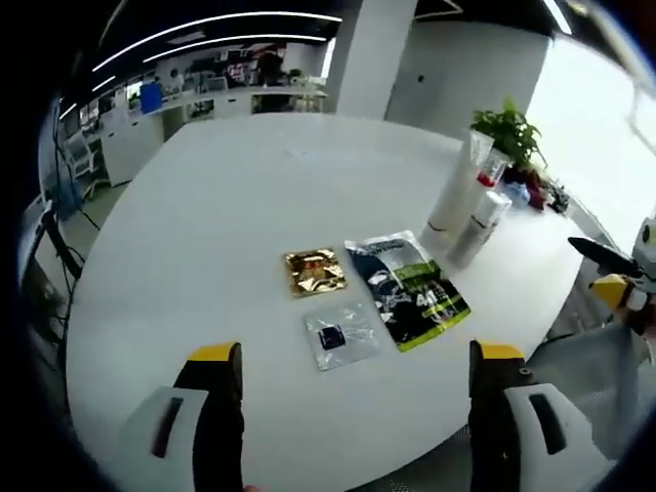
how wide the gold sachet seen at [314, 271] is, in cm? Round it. Roughly 6 centimeters.
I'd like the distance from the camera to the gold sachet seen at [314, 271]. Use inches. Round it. Estimated at 10 inches.
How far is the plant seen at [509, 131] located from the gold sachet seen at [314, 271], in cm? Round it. Around 99 centimeters.
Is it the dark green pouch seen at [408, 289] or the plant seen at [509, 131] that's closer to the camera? That would be the dark green pouch.
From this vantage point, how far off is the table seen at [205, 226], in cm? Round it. It's 27 centimeters away.
